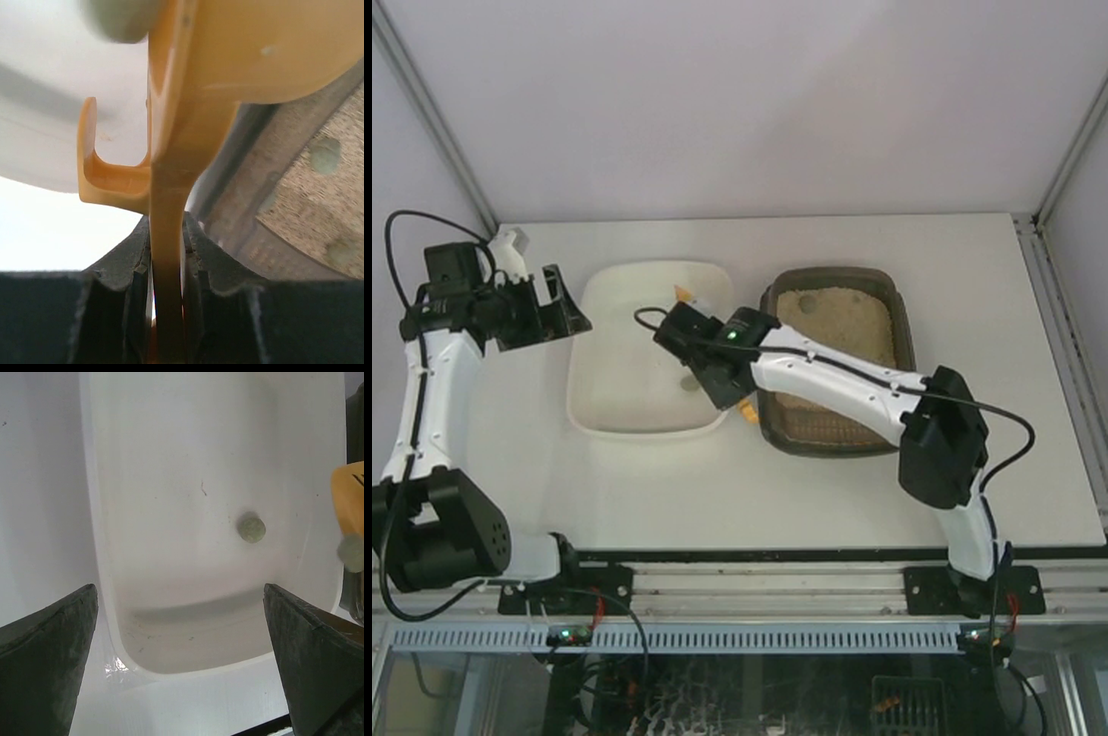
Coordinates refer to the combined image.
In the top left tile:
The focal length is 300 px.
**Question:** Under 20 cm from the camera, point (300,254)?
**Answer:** Nope.

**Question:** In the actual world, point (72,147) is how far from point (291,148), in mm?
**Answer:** Roughly 155 mm.

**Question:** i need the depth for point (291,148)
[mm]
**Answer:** I'd say 184 mm.

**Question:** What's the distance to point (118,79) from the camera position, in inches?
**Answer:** Approximately 8.8 in.

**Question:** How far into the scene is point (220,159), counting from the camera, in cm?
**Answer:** About 21.8 cm from the camera.

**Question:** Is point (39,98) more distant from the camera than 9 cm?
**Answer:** Yep.

